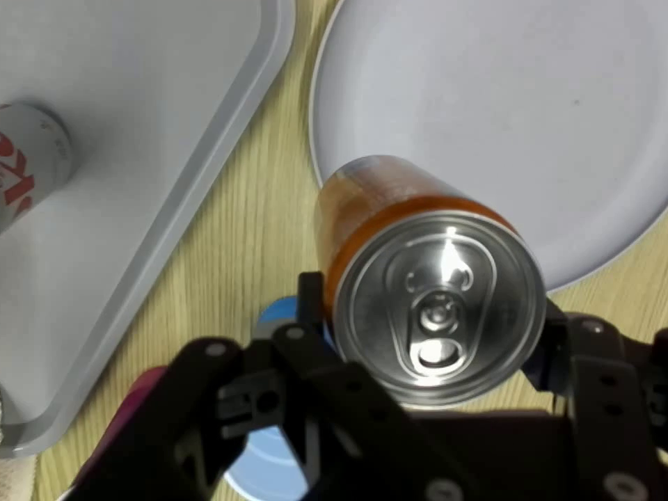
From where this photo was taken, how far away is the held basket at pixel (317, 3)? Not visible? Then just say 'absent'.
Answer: absent
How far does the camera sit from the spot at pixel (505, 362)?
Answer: Around 14.1 cm
